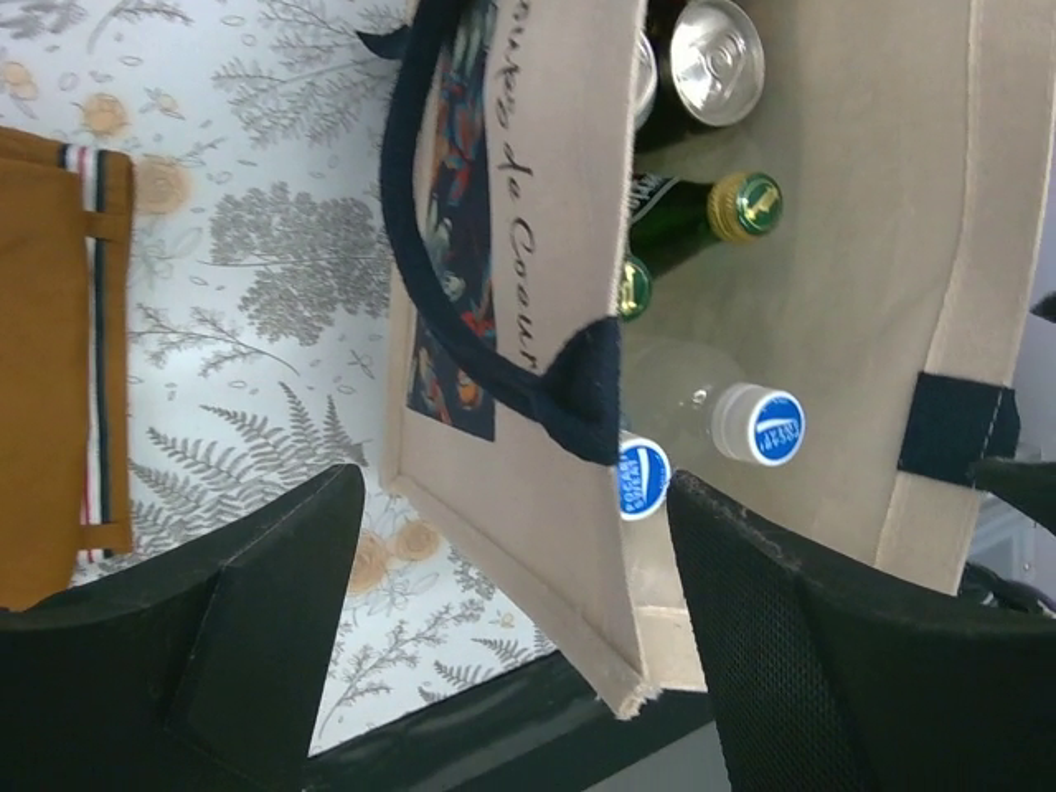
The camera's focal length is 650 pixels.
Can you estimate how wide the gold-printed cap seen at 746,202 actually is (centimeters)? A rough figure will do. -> 3 cm
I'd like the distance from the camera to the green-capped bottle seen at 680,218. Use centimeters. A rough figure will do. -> 29 cm
